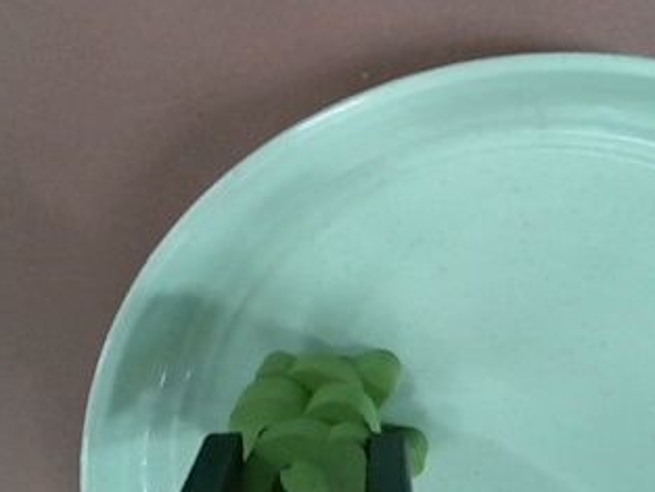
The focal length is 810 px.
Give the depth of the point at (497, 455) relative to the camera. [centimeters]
19.1
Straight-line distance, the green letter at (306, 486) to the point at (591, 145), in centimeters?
8.9
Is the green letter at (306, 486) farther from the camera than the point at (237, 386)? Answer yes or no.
no
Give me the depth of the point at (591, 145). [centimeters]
16.5
